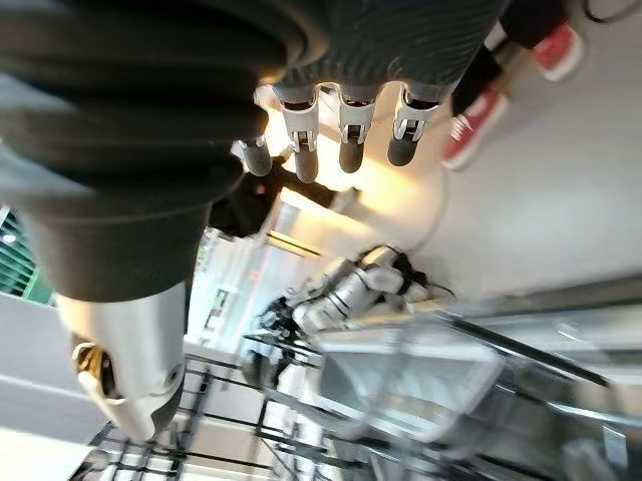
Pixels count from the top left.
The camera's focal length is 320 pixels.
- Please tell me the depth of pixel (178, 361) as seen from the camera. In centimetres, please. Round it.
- 11 cm or so.
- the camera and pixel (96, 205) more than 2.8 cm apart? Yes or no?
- yes
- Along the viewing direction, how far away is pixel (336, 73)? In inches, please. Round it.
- I'd estimate 3 in.
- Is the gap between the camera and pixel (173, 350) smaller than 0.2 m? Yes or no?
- yes
